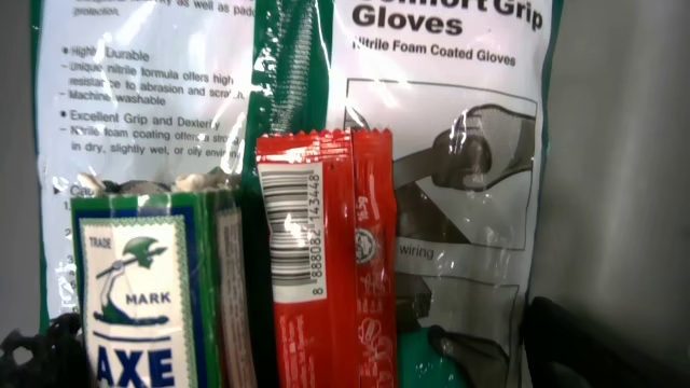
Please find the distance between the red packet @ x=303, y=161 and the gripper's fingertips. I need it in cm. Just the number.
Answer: 4.6
